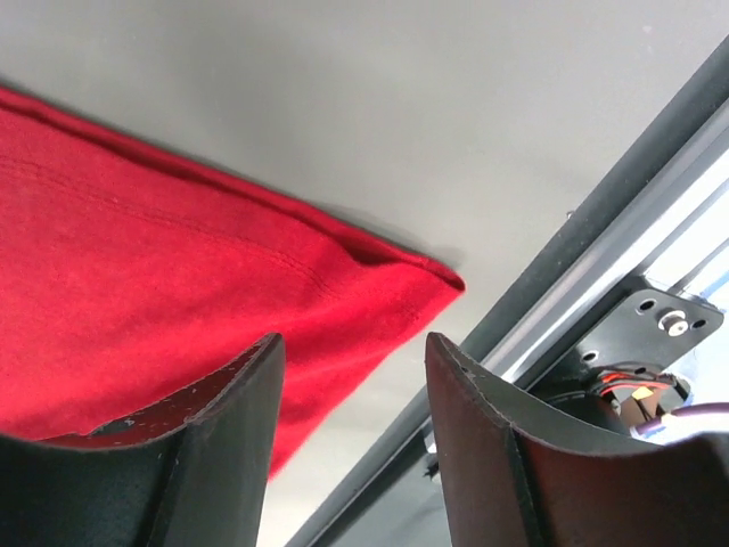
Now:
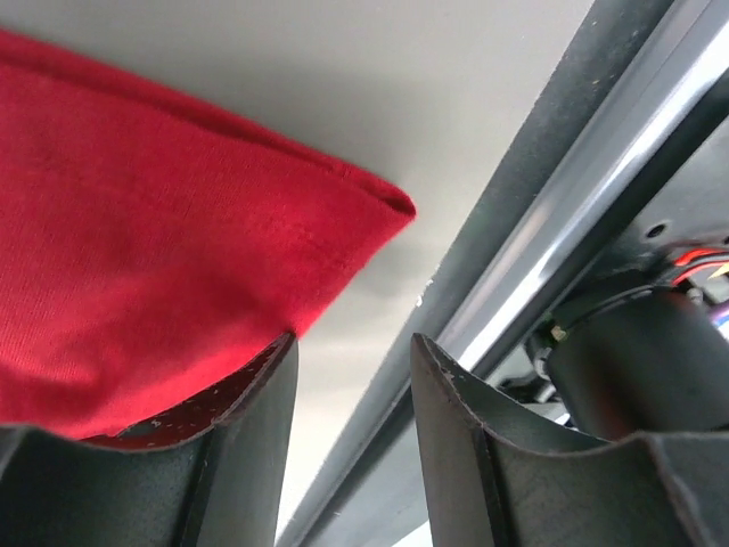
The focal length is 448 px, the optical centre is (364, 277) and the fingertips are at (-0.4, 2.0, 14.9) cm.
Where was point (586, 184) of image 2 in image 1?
[552, 315]
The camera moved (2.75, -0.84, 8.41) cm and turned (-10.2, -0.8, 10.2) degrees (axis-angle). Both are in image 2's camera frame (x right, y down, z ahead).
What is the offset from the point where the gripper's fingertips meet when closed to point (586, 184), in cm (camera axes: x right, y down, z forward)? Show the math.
Match in image 1: (552, 315)
Lens distortion: small, but the point shifts too little to triangulate reliably
Depth by eye ~ 14.6 cm
Right of the camera = (x - centre x) * depth / focal length = (586 - 364) * 14.6 / 448 = 7.2 cm
Down from the camera = (y - centre y) * depth / focal length = (184 - 277) * 14.6 / 448 = -3.0 cm
From the fingertips = (right, down, depth) - fingertips = (7.2, -3.0, 14.6) - (-0.4, 2.0, 14.9) = (7.6, -5.0, -0.3) cm
Between the fingers? no
